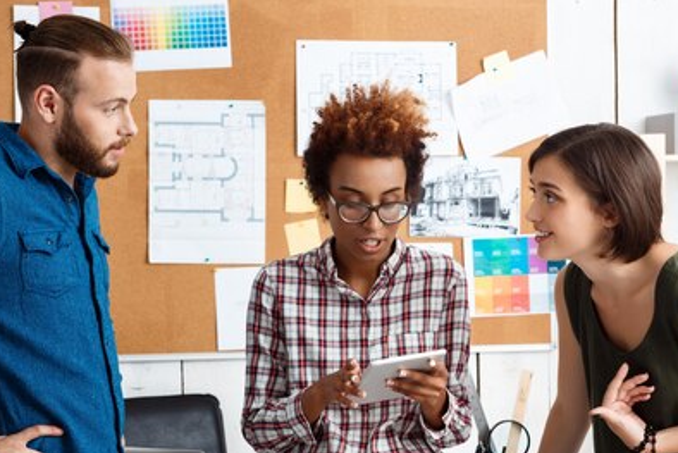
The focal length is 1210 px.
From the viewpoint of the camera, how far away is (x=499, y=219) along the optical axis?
138 inches

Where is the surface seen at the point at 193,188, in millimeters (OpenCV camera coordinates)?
(-409, -106, 3412)

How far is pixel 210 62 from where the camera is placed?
11.2 feet

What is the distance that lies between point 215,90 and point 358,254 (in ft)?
5.04

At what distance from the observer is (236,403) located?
3.42m

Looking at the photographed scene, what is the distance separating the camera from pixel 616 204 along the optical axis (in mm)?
1920

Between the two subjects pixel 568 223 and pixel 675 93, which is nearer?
pixel 568 223

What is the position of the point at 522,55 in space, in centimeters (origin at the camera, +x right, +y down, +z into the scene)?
(53, -50, 354)

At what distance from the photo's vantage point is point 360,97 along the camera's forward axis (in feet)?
6.82

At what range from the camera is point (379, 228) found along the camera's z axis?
1.97m

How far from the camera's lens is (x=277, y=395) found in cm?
203

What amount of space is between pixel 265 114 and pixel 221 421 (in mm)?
870

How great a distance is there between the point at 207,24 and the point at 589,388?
175 cm

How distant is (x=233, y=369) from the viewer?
11.3 feet

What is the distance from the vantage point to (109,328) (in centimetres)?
183

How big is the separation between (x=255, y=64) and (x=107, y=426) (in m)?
1.80

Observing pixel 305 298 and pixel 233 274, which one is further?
pixel 233 274

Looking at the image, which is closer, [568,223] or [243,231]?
[568,223]

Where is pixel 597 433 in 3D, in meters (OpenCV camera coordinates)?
(0.44, 0.35, 2.04)

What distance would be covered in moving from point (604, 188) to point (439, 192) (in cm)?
158

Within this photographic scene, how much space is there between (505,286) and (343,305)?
159cm
